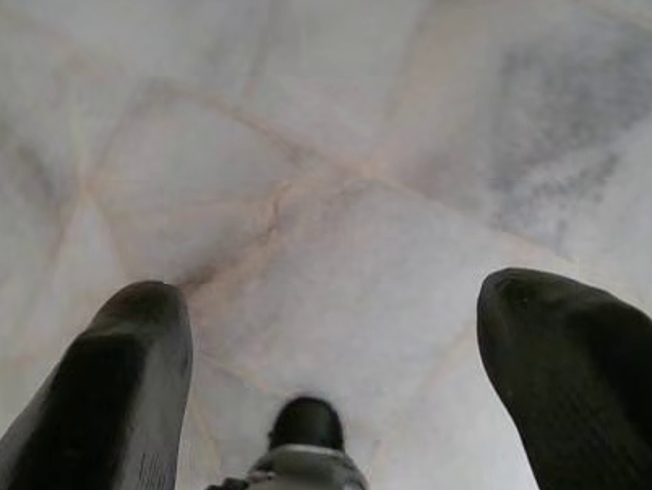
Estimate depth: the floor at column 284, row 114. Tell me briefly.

The z-distance from the camera to the floor at column 284, row 114 is 68.4 centimetres.

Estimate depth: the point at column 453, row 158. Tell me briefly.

The z-distance from the camera to the point at column 453, row 158 is 67.4 centimetres.

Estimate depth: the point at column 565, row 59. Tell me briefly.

The z-distance from the camera to the point at column 565, row 59 is 68.4 centimetres.

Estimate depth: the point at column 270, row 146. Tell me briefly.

The z-distance from the camera to the point at column 270, row 146 is 67.9 centimetres.

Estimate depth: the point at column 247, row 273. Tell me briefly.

The z-distance from the camera to the point at column 247, row 273 is 66.1 centimetres.

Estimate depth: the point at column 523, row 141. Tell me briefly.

The z-distance from the camera to the point at column 523, row 141 is 67.5 centimetres.

